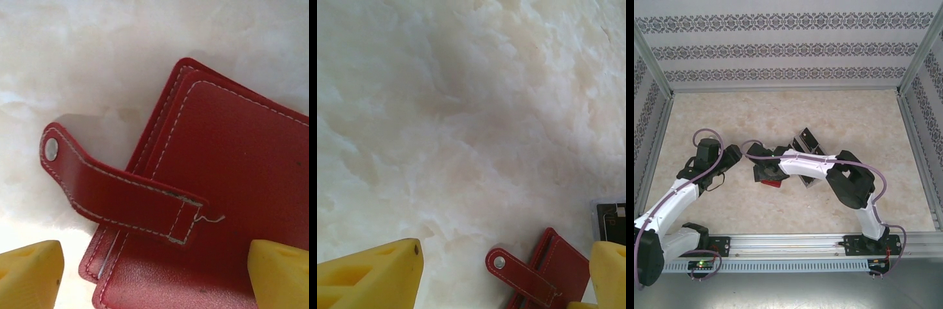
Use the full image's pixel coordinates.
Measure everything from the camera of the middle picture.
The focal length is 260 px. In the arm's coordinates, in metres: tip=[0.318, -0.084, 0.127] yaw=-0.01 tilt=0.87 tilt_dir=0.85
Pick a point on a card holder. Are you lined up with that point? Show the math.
Card holder: at (561, 265)
Where the gripper would land, going straight down: (408, 226)
Error right in the picture ≈ 0.139 m
Error up in the picture ≈ -0.042 m
Picture right, in the arm's axes = (cos(yaw), sin(yaw)) = (cos(-0.01), sin(-0.01)) = (1.000, -0.010)
Picture up, in the arm's axes = (-sin(yaw), cos(yaw)) = (0.010, 1.000)
Move = error right × picture right + error up × picture up = 0.139 × (1.000, -0.010) + (-0.042) × (0.010, 1.000) = (0.139, -0.043) m
Target = tip + move = (0.318, -0.084) + (0.139, -0.043) = (0.457, -0.127) m
Distance to move = √(0.139² + (-0.043)²) = 0.145 m
Lined up (within 0.02 m)? 0.145 ≥ 0.02, so no
